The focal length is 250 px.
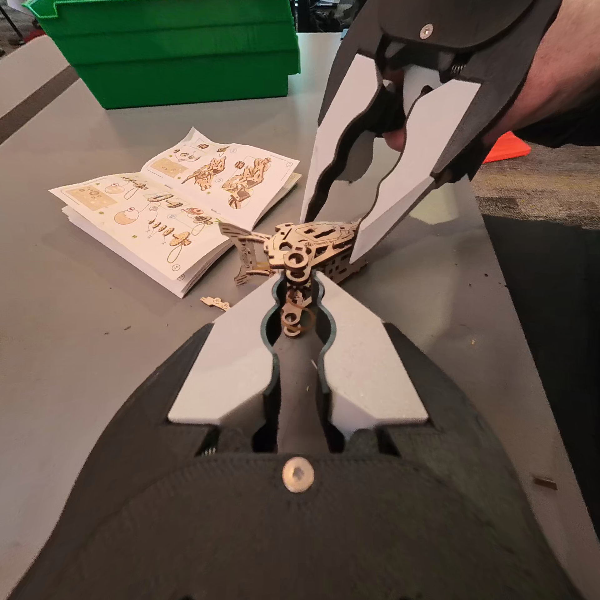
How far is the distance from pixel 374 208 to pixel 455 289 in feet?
0.357

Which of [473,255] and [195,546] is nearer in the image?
[195,546]

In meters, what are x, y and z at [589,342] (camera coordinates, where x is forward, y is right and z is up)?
(0.178, 0.204, -0.030)

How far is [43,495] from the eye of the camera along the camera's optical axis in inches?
5.64

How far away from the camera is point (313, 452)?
0.151 metres

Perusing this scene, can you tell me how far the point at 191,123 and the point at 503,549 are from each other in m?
0.439

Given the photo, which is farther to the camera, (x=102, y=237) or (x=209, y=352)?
(x=102, y=237)

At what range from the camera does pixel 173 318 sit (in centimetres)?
19.6

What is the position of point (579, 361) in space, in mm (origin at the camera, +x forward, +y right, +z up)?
(172, 191, -42)

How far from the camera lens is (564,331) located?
0.599 feet

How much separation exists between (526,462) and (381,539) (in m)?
0.165

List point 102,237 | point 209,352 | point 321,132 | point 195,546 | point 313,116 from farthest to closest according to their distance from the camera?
point 313,116
point 102,237
point 321,132
point 209,352
point 195,546

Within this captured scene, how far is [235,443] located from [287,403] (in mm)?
113

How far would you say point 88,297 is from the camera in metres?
0.207

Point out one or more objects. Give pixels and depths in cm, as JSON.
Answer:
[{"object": "grey table", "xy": [81, 324], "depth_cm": 19.5}, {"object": "open instruction booklet", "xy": [162, 207], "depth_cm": 23.5}]

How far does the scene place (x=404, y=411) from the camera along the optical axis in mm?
65

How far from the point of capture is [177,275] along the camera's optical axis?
190 millimetres

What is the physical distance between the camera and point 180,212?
23.5 cm
